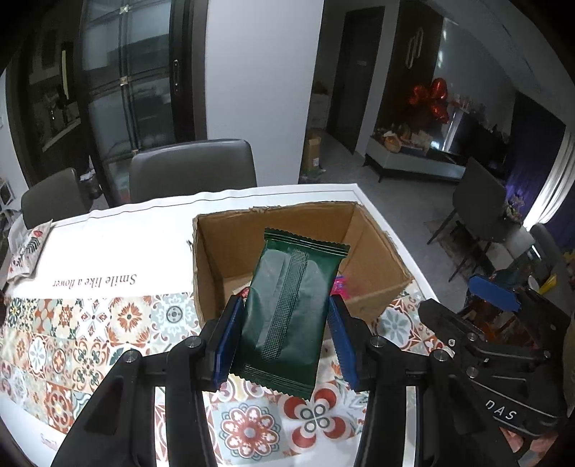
The z-distance from the camera to the point at column 418, row 281 is 16 inches.
The range from the camera to the point at column 158, row 225 is 18 inches.
The distance between the lens and the point at column 315, row 280 is 5 inches.
